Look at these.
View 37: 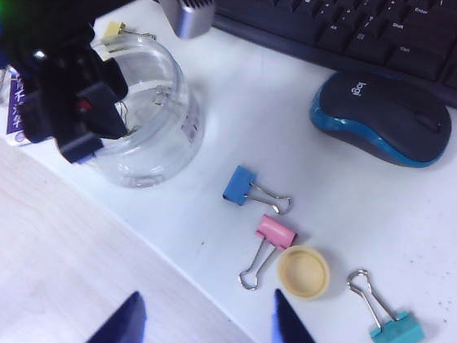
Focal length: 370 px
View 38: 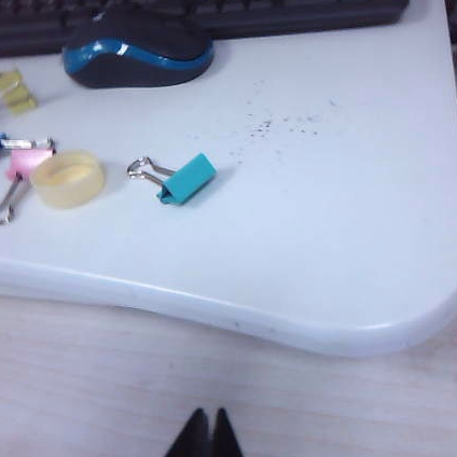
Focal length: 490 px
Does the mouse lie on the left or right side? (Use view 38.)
Left
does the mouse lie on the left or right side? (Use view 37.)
Right
